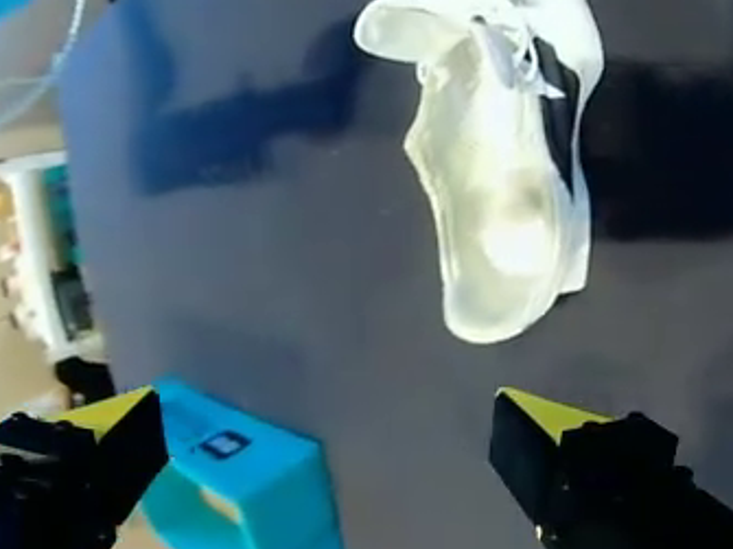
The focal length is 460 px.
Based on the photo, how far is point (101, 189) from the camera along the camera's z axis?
730 millimetres

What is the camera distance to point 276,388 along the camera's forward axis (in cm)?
56.5

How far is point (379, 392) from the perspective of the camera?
46.4 centimetres

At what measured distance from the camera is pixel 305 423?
552 mm

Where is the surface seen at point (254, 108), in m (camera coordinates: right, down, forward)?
(-0.116, -0.174, 0.453)

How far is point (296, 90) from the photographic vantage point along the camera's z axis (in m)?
0.414

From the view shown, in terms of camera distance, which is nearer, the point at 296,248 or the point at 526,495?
the point at 526,495

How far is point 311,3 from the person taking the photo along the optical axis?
0.374 metres

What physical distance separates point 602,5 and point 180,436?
66.2cm

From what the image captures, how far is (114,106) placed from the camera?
2.072 ft

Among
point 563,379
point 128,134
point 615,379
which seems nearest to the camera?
point 615,379

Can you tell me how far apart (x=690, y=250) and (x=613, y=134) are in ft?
0.318

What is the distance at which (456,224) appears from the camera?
0.258 meters

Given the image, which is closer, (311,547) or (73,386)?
(311,547)

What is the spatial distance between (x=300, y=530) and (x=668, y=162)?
55.4 cm

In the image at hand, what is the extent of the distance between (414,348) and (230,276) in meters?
0.258

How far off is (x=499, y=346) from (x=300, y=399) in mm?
269

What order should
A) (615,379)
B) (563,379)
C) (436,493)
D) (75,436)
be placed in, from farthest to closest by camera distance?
(436,493) > (563,379) > (615,379) > (75,436)

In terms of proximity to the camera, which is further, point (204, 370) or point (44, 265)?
point (44, 265)

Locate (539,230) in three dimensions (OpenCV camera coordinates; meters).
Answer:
(0.095, -0.022, 0.242)

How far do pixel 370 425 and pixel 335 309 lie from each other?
0.136m

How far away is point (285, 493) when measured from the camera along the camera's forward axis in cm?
49.8

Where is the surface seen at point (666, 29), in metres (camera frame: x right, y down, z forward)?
(0.202, -0.152, 0.225)
